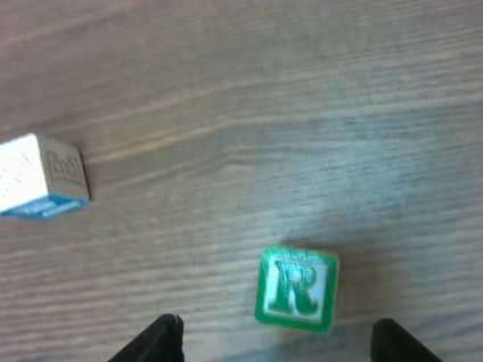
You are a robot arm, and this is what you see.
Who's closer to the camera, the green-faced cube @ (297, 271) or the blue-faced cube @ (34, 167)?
The green-faced cube is nearer.

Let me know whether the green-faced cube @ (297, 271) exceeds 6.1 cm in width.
No

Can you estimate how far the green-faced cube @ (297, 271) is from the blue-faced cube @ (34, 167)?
Straight line: 12.9 cm.

